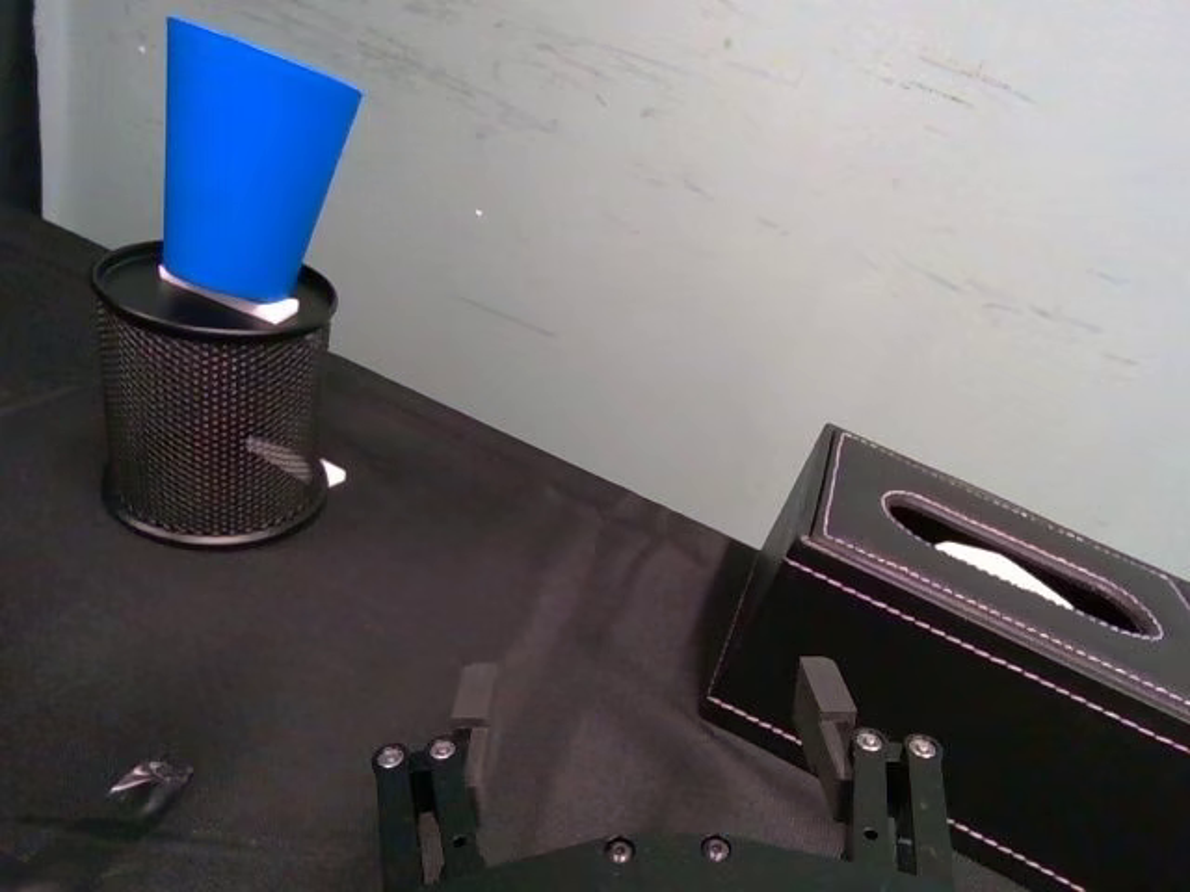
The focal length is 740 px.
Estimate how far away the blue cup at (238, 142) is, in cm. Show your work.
Actual size: about 8.5 cm
Opposite edges: (192, 289), (268, 50)
Size in pixels = sqrt((268 - 192)^2 + (289 - 50)^2) = 251 px
Distance = focal length * actual size / size in pixels = 740 * 8.5 / 251 = 25.1 cm
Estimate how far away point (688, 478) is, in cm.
75.4
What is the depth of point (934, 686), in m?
0.25
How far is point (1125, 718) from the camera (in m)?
0.23
